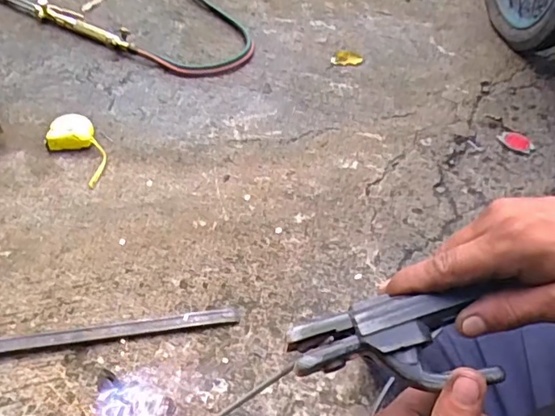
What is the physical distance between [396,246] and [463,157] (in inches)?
13.59

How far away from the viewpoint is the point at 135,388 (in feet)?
2.279

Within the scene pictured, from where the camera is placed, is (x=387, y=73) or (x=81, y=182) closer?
(x=81, y=182)

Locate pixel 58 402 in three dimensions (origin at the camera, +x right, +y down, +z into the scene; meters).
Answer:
(-0.287, 0.255, 0.686)

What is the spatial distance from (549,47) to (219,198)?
106.3 centimetres

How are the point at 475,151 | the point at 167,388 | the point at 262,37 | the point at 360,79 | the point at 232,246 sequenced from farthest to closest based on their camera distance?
1. the point at 262,37
2. the point at 360,79
3. the point at 475,151
4. the point at 232,246
5. the point at 167,388

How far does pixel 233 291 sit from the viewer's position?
0.824 meters

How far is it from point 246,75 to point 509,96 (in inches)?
26.63

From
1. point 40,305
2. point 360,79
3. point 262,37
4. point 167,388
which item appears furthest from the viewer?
point 262,37

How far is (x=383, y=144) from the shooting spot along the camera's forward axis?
1142mm

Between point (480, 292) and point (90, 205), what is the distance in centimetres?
79.6

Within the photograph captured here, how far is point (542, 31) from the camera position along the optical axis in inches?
53.44

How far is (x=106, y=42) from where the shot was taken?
55.26 inches

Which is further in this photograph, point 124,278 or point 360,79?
point 360,79

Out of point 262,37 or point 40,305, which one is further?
point 262,37

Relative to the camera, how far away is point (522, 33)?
1.460 m

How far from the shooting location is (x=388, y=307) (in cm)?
30.7

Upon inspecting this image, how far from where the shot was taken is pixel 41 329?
76.1 centimetres

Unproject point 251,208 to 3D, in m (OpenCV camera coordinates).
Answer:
(-0.048, 0.001, 0.960)

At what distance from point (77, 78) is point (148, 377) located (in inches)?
33.76

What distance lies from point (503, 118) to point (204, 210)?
76.6 cm

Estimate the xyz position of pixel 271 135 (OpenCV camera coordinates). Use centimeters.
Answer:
(-1.3, -16.2, 115.9)

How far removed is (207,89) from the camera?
128.0cm
